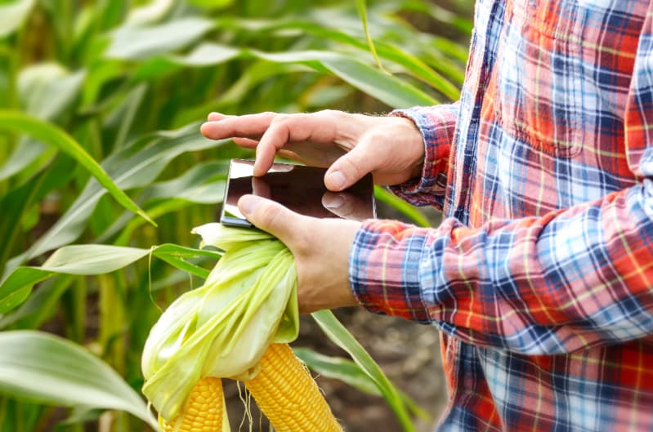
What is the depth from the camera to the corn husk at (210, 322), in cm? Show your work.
Opposite edges: (249, 230), (169, 421)
Actual size across the line of sight ≈ 17.9 cm
Size in pixels = √((249 - 169)² + (421 - 230)²) = 207 px
Focal length ≈ 1590 px
Distance = focal length · actual size / size in pixels = 1590 · 17.9 / 207 = 137.5 cm
